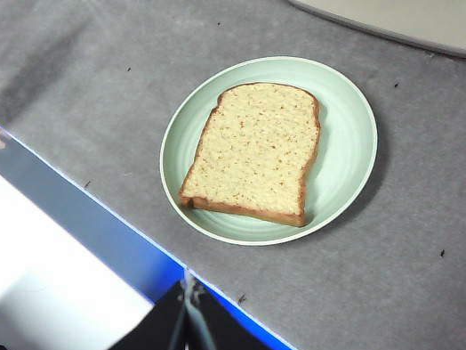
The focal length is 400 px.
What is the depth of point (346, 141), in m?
0.369
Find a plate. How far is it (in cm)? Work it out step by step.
Position in the image: (338, 175)
Edge pixels: (161, 151), (375, 151)
Span in the image = 375 − 161 = 214 px
Actual span ≈ 19.7 cm
Distance = focal length × actual span ÷ span in the image = 400 × 19.7 ÷ 214 = 36.8 cm
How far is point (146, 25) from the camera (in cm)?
50.9
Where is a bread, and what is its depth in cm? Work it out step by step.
Position in the image: (257, 149)
Edge pixels: (200, 139), (314, 159)
Span in the image = √((314 − 200)² + (159 − 139)²) = 116 px
Actual span ≈ 11.0 cm
Distance = focal length × actual span ÷ span in the image = 400 × 11.0 ÷ 116 = 37.9 cm
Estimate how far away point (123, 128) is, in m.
0.460
